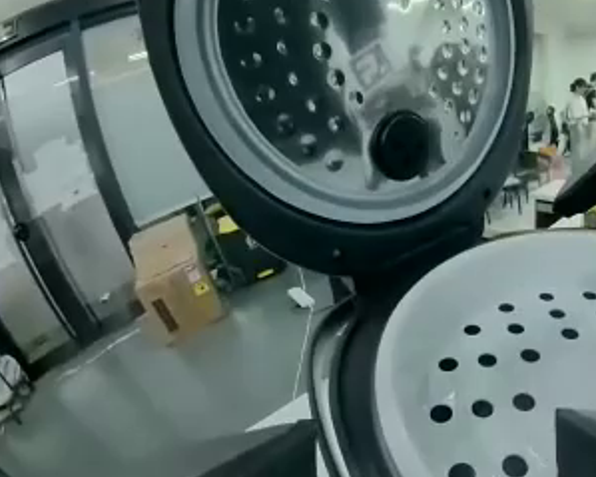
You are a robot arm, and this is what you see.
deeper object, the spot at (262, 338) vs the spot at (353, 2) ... spot at (262, 338)
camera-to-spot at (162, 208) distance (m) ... 2.852
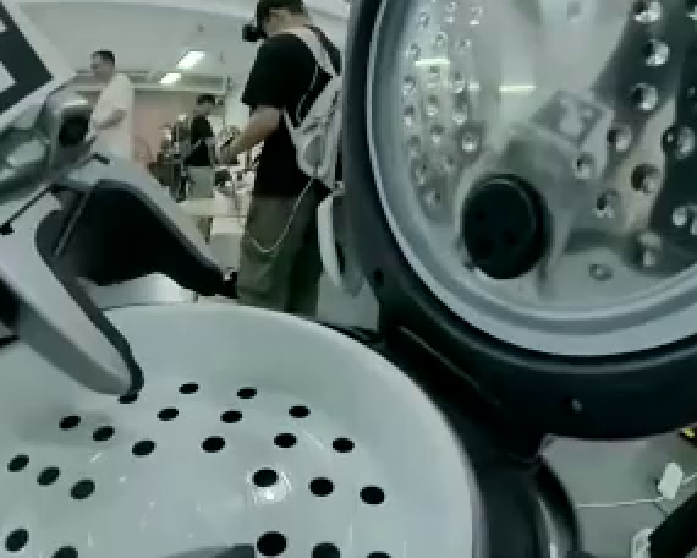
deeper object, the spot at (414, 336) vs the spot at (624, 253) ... spot at (414, 336)
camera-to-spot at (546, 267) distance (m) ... 0.139
